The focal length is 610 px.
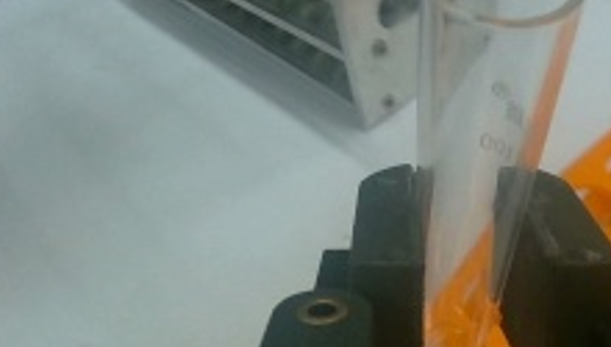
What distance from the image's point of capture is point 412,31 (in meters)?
0.29

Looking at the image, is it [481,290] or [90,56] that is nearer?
[481,290]

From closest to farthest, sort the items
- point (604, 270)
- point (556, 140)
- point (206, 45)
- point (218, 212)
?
point (604, 270), point (556, 140), point (218, 212), point (206, 45)

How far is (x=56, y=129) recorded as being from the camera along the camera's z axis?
36.2 cm

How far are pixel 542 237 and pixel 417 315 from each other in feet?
0.07

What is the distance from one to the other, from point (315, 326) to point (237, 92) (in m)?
0.29

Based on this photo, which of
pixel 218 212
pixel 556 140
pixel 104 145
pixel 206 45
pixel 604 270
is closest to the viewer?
pixel 604 270

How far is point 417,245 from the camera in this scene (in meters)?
0.08

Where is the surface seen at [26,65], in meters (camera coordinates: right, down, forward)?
(-0.169, -0.065, 0.416)

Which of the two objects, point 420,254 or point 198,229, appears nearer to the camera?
point 420,254

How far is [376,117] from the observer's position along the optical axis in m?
0.30

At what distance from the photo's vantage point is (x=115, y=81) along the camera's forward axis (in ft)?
1.25

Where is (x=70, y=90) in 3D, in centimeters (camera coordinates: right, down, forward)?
(-13.3, -4.7, 38.5)

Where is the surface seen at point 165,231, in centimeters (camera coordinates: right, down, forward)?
(-6.2, 2.7, 28.6)

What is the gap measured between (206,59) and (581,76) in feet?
0.70

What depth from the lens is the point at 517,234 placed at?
8.2cm

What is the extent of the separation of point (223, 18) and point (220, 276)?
0.17 metres

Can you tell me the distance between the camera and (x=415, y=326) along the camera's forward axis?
0.08 meters

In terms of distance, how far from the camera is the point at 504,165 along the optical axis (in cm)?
7.0

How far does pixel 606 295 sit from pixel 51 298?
0.828ft

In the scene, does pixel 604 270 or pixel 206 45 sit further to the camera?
pixel 206 45

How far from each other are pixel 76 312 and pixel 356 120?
0.501 ft

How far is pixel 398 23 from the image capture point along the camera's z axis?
11.01 inches
